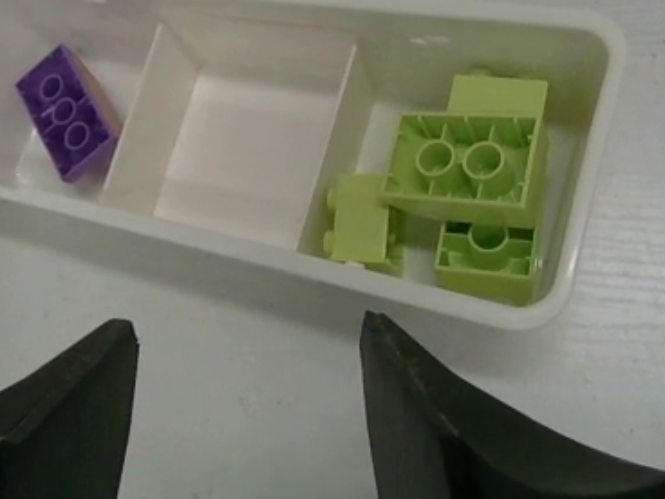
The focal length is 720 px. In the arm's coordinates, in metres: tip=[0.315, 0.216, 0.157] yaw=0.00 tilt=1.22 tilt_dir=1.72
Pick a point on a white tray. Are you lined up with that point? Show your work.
White tray: pixel (255, 94)
Spot straight below the gripper: (393, 393)
Offset right in the image: about -0.050 m
Offset up in the image: about 0.131 m
Image right, in the arm's axes = (cos(yaw), sin(yaw)) = (cos(0.00), sin(0.00)) = (1.000, 0.000)
Image up, in the arm's axes = (-sin(yaw), cos(yaw)) = (0.000, 1.000)
Move = offset right * image right + offset up * image up = -0.050 * (1.000, 0.000) + 0.131 * (0.000, 1.000) = (-0.050, 0.131) m
Target = tip + move = (0.315, 0.216) + (-0.050, 0.131) = (0.265, 0.347) m
Length of the move = sqrt((-0.050)^2 + 0.131^2) = 0.140 m
Lined up (within 0.02 m)? 0.140 >= 0.02, so no
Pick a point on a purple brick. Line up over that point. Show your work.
Purple brick: pixel (71, 109)
Spot straight below the gripper: (393, 393)
Offset right in the image: about -0.139 m
Offset up in the image: about 0.135 m
Image right, in the arm's axes = (cos(yaw), sin(yaw)) = (cos(0.00), sin(0.00)) = (1.000, 0.000)
Image up, in the arm's axes = (-sin(yaw), cos(yaw)) = (0.000, 1.000)
Move = offset right * image right + offset up * image up = -0.139 * (1.000, 0.000) + 0.135 * (0.000, 1.000) = (-0.139, 0.135) m
Target = tip + move = (0.315, 0.216) + (-0.139, 0.135) = (0.176, 0.351) m
Length of the move = sqrt((-0.139)^2 + 0.135^2) = 0.194 m
Lined up before moving (within 0.02 m)? 0.194 >= 0.02, so no
